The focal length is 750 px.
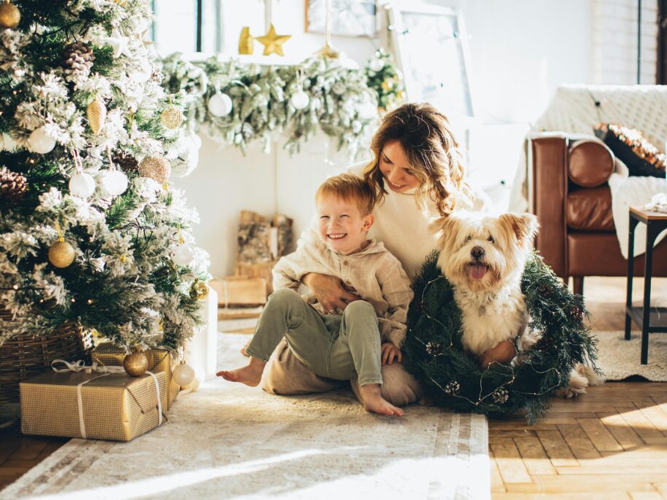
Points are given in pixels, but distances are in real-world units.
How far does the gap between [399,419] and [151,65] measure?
126cm

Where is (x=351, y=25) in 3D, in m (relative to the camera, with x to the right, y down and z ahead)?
(0.11, -1.40, 4.69)

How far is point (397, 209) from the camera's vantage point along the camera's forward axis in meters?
2.53

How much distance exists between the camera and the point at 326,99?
3820 millimetres

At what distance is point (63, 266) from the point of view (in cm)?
193

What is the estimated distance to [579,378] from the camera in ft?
8.03

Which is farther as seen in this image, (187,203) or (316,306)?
(187,203)

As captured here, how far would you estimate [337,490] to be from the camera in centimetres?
171

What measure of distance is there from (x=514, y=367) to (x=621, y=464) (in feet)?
1.42

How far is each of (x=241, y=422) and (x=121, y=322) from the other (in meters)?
0.45

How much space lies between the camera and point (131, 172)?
2.18 meters

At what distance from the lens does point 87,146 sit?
2.09m

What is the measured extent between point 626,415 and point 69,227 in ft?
5.55

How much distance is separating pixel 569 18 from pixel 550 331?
403 centimetres

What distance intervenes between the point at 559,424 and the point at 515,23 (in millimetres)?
4081

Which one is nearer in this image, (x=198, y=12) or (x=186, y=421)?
(x=186, y=421)

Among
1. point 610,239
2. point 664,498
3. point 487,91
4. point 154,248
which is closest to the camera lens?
point 664,498

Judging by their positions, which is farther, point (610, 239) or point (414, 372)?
point (610, 239)

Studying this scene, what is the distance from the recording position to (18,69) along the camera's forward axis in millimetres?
1888

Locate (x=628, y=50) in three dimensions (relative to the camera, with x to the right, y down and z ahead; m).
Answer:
(2.18, -1.47, 5.58)

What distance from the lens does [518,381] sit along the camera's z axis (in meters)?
2.22

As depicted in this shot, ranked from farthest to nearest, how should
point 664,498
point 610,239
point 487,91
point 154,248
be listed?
point 487,91
point 610,239
point 154,248
point 664,498

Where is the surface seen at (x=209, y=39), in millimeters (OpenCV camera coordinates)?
(-673, -1140, 4068)
